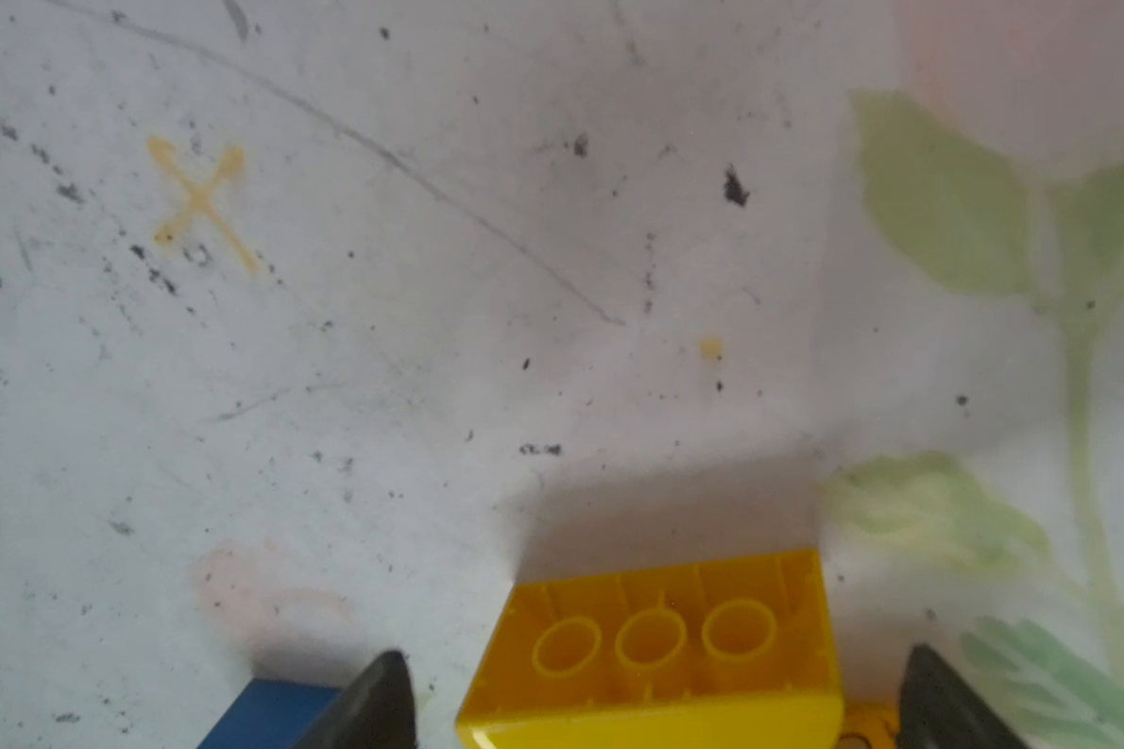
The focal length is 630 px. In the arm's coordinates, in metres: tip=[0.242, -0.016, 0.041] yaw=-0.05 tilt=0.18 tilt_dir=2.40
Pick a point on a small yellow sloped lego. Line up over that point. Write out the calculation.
Small yellow sloped lego: pixel (656, 684)
Spot straight below the gripper: (683, 529)
Error right in the picture ~ -0.002 m
Error up in the picture ~ -0.009 m
Picture right, in the arm's axes = (cos(yaw), sin(yaw)) = (cos(-0.05), sin(-0.05)) = (0.999, -0.050)
Picture up, in the arm's axes = (-sin(yaw), cos(yaw)) = (0.050, 0.999)
Move = error right * picture right + error up * picture up = -0.002 * (0.999, -0.050) + (-0.009) * (0.050, 0.999) = (-0.002, -0.009) m
New position = tip + move = (0.242, -0.016) + (-0.002, -0.009) = (0.240, -0.025) m
Length of the move = sqrt((-0.002)**2 + (-0.009)**2) = 0.009 m
Lined up to begin with (within 0.02 m)? 0.009 < 0.02, so yes
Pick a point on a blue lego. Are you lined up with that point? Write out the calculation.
Blue lego: pixel (266, 720)
Spot straight below the gripper: (683, 529)
Error right in the picture ~ -0.093 m
Error up in the picture ~ -0.051 m
Picture right, in the arm's axes = (cos(yaw), sin(yaw)) = (cos(-0.05), sin(-0.05)) = (0.999, -0.050)
Picture up, in the arm's axes = (-sin(yaw), cos(yaw)) = (0.050, 0.999)
Move = error right * picture right + error up * picture up = -0.093 * (0.999, -0.050) + (-0.051) * (0.050, 0.999) = (-0.095, -0.046) m
New position = tip + move = (0.242, -0.016) + (-0.095, -0.046) = (0.147, -0.062) m
Length of the move = sqrt((-0.095)**2 + (-0.046)**2) = 0.106 m
Lined up (within 0.02 m)? 0.106 >= 0.02, so no
